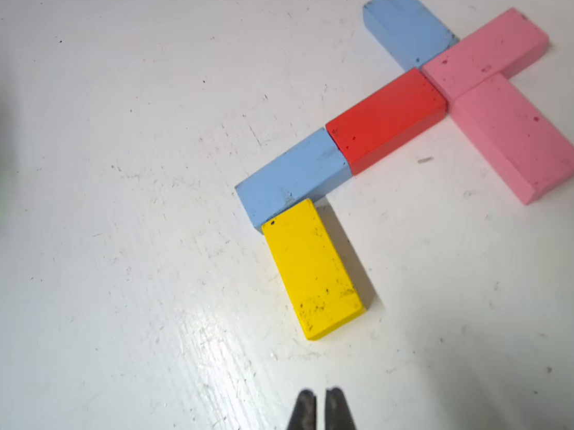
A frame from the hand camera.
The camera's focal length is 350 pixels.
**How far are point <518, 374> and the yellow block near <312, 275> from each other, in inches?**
3.8 in.

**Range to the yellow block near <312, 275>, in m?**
0.169 m.

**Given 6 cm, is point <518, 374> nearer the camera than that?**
No.

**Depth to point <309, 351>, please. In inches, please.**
6.8 in.

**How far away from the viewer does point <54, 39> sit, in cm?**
33.5 cm.

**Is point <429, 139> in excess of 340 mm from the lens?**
No.

